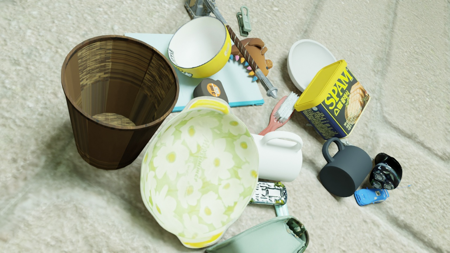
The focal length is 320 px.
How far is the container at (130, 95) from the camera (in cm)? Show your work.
Opposite edges: (115, 35), (115, 169)
Real span across the line of sight: about 18.5 cm
Span in the image = 169 - 35 = 134 px
Depth = focal length * real span / span in the image = 320 * 18.5 / 134 = 44.2 cm
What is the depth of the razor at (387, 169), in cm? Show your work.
Opposite edges: (385, 153), (385, 189)
Real span across the line of sight: about 7.4 cm
Span in the image = 189 - 153 = 36 px
Depth = focal length * real span / span in the image = 320 * 7.4 / 36 = 65.8 cm
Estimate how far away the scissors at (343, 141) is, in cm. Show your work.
Opposite edges: (308, 123), (373, 158)
Real span across the line of sight: about 16.2 cm
Span in the image = sqrt((373 - 308)^2 + (158 - 123)^2) = 74 px
Depth = focal length * real span / span in the image = 320 * 16.2 / 74 = 70.1 cm
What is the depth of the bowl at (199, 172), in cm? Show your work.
Opposite edges: (244, 123), (157, 221)
Real span across the line of sight: about 19.7 cm
Span in the image = sqrt((244 - 157)^2 + (221 - 123)^2) = 131 px
Depth = focal length * real span / span in the image = 320 * 19.7 / 131 = 48.1 cm
